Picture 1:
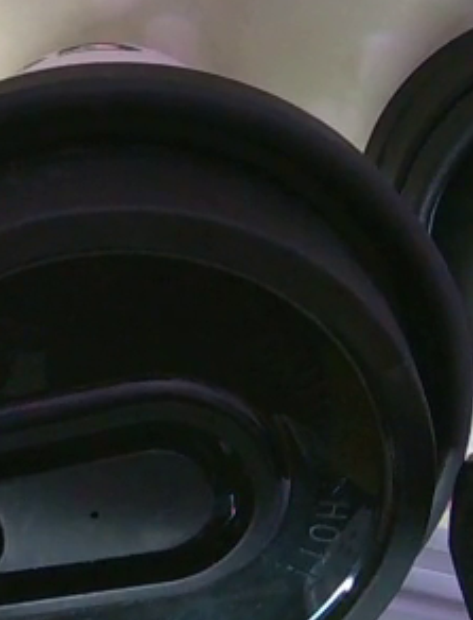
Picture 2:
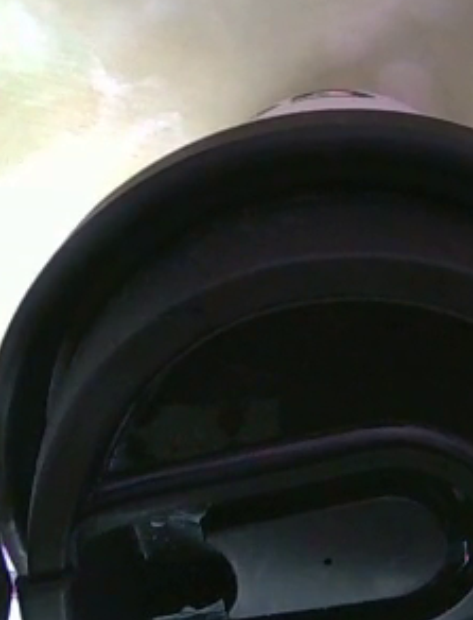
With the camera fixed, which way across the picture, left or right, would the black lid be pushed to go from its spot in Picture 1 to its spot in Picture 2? right
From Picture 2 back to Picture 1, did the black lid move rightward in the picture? no
